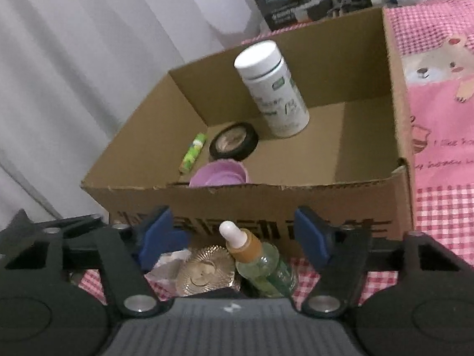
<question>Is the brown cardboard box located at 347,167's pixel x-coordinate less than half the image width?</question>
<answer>no</answer>
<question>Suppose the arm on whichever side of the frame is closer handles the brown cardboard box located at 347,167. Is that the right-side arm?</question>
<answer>yes</answer>
